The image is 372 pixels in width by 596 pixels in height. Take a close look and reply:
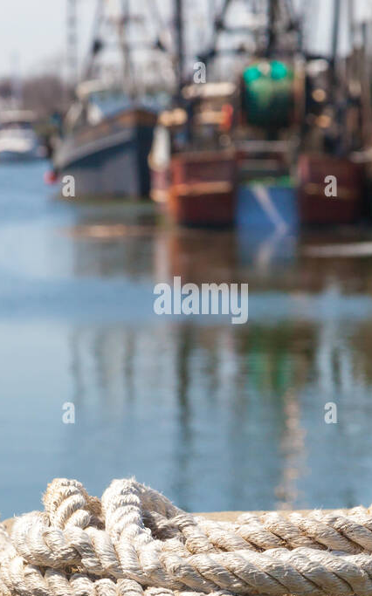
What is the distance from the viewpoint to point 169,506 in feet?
11.8

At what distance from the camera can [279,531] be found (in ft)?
10.6

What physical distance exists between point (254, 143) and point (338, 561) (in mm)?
36833

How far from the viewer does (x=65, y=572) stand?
130 inches

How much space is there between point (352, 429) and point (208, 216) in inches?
1024

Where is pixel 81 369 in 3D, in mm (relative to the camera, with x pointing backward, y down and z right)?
(-13536, 630, -918)

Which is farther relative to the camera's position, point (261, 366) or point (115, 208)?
point (115, 208)

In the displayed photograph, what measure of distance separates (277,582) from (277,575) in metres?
0.02

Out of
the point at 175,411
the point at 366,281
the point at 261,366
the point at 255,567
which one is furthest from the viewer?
the point at 366,281

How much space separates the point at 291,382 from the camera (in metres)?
12.7

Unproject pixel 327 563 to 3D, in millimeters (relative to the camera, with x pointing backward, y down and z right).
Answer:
(-3105, 538, 286)

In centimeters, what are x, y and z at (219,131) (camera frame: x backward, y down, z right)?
(-4261, -460, 93)

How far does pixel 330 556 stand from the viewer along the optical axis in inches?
123

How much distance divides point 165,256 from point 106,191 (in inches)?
1484

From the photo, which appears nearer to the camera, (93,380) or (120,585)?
(120,585)

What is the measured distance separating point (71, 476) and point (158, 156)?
4970cm

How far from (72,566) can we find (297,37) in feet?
139

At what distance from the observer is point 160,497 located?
3.60m

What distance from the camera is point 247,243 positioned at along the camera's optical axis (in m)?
31.1

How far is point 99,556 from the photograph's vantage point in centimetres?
325

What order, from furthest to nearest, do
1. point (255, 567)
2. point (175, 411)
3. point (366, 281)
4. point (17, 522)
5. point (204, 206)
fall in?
point (204, 206) > point (366, 281) > point (175, 411) > point (17, 522) > point (255, 567)

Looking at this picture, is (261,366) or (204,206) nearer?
(261,366)

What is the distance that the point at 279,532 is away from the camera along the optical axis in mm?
3236
